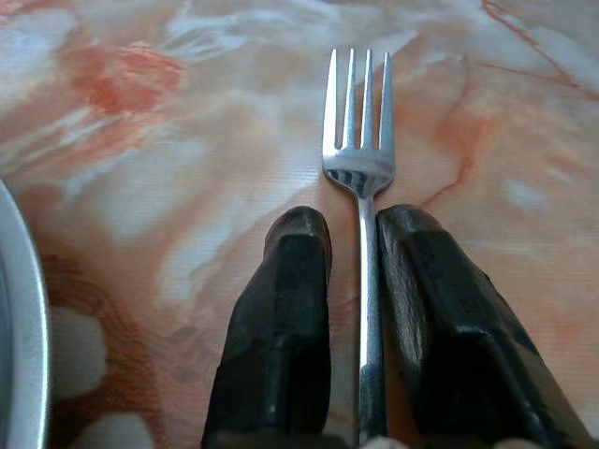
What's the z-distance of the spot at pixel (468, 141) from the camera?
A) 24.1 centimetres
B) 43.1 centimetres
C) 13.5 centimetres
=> C
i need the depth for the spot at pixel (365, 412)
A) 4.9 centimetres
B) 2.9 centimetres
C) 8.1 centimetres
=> C
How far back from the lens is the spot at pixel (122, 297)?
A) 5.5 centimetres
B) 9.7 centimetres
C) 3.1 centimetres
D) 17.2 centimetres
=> B
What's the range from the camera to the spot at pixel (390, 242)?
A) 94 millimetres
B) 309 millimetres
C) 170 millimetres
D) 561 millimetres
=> A
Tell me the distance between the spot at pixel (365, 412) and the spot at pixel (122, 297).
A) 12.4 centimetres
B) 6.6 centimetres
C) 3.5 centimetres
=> B
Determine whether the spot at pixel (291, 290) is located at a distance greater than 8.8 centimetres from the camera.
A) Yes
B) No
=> B
